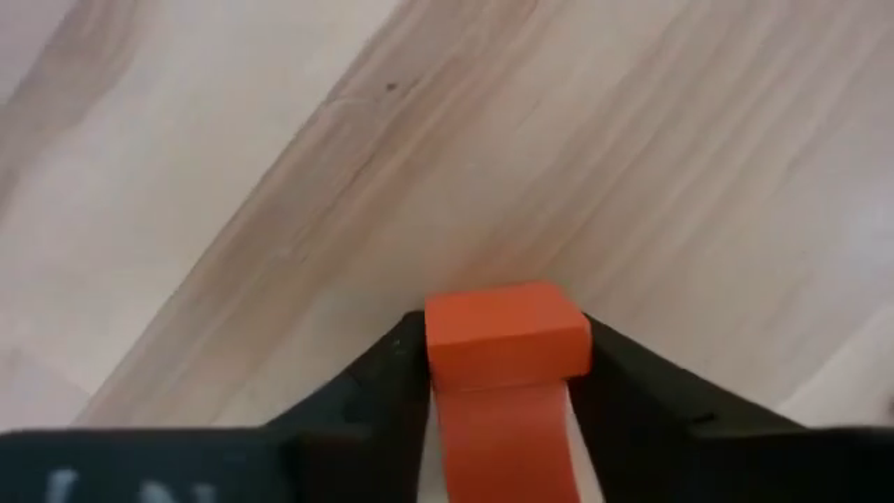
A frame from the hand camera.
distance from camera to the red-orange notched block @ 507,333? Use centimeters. 8.0 centimeters.
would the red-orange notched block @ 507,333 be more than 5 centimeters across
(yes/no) No.
